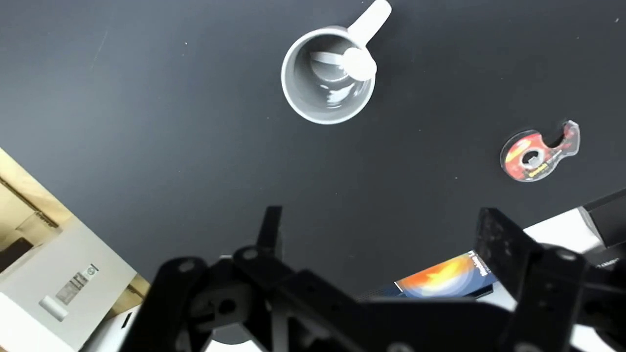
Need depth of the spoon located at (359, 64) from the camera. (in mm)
~321 millimeters.
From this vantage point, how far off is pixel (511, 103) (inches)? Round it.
~17 inches.
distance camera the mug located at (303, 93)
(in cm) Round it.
~38 centimeters.
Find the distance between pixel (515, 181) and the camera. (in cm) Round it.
~49 centimeters.
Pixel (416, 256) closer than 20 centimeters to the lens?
No.
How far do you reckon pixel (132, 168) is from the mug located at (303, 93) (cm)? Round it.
~32 centimeters.
